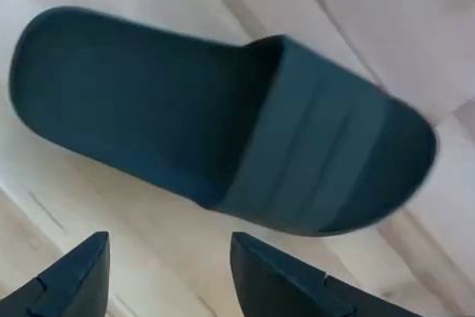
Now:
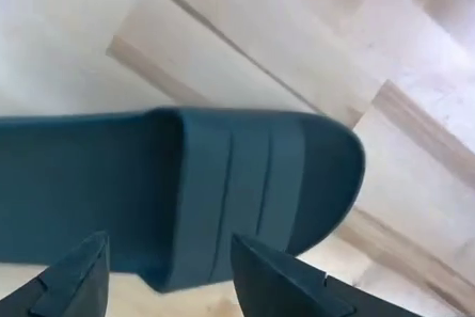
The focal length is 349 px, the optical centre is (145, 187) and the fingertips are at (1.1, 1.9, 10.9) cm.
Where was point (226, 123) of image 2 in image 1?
[321, 71]
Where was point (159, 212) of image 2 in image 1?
[229, 146]
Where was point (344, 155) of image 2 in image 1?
[418, 144]
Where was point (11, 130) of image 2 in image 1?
[125, 29]
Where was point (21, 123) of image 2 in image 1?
[136, 26]
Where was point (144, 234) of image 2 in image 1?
[209, 163]
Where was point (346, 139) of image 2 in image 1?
[426, 133]
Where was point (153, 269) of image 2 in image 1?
[208, 195]
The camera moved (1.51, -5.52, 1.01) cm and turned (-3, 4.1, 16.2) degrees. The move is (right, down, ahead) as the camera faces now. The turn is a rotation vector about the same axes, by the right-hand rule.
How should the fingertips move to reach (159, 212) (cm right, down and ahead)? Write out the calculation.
Same point in image 1: (229, 146)
Lens distortion: small
With the camera's turn undone = (229, 146) rotated by (3, -4.1, -16.2) degrees = (187, 110)
Disparity in y = 110 - 212 = -102 px
Pixels from centre = 110 - 187 = -77 px
Depth = (focal length · move down - pixels from centre · move ahead) / disparity = (349 · (-5.52) - (-77) · 1.01) / (-102) = (-1926.48 - (-77.77)) / (-102) = -1848.71 / (-102) = 18.1 cm
Right of the camera = (x - centre x) · depth / focal length = (159 - 145) · 18.1 / 349 = 0.7 cm
Down from the camera = (y - centre y) · depth / focal length = (212 - 187) · 18.1 / 349 = 1.3 cm
From the fingertips = (right, down, depth) - fingertips = (0.7, 1.3, 18.1) - (1.1, 1.9, 10.9) = (-0.4, -0.6, 7.2) cm
Between the fingers? no
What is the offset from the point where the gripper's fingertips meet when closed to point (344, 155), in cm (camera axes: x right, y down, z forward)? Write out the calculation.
Same point in image 1: (418, 144)
Lens distortion: small
With the camera's turn undone = (418, 144) rotated by (3, -4.1, -16.2) degrees = (359, 60)
Disparity in y = 60 - 155 = -95 px
Pixels from centre = 60 - 187 = -127 px
Depth = (focal length · move down - pixels from centre · move ahead) / disparity = (349 · (-5.52) - (-127) · 1.01) / (-95) = (-1926.48 - (-128.27)) / (-95) = -1798.21 / (-95) = 18.9 cm
Right of the camera = (x - centre x) · depth / focal length = (344 - 145) · 18.9 / 349 = 10.8 cm
Down from the camera = (y - centre y) · depth / focal length = (155 - 187) · 18.9 / 349 = -1.7 cm
From the fingertips = (right, down, depth) - fingertips = (10.8, -1.7, 18.9) - (1.1, 1.9, 10.9) = (9.7, -3.6, 8.0) cm
Between the fingers? no
